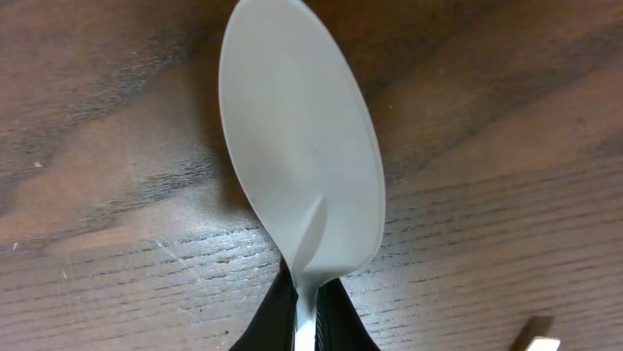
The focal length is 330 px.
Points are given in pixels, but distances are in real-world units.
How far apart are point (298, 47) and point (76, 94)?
0.161 feet

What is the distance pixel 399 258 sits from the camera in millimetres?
92

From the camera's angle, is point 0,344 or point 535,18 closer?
point 535,18

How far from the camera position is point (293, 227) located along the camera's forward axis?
0.084 metres

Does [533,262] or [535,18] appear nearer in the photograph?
[535,18]

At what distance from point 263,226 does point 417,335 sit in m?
0.065

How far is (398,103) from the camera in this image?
7.1 centimetres

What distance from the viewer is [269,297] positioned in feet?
0.244

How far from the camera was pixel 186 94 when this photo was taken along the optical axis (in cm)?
6.9

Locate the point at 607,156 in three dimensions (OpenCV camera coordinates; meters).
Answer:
(0.069, -0.004, 0.077)

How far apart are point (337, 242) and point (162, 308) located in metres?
0.061

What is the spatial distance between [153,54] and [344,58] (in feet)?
0.127

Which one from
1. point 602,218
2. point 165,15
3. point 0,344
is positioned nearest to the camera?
point 165,15

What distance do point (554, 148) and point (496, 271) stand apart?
0.127ft

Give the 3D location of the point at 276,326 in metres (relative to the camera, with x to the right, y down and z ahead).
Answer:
(-0.007, 0.028, 0.061)

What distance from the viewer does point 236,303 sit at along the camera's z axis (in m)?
0.101

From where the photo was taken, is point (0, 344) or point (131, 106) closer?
point (131, 106)

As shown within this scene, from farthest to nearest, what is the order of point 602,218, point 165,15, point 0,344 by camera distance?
1. point 0,344
2. point 602,218
3. point 165,15

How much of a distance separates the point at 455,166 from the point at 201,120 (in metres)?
0.060

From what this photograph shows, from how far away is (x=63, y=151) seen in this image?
0.248ft

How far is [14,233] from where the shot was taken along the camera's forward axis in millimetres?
87

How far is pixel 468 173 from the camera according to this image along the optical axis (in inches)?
3.11

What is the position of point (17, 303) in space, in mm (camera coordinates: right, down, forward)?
(-93, 41, 101)
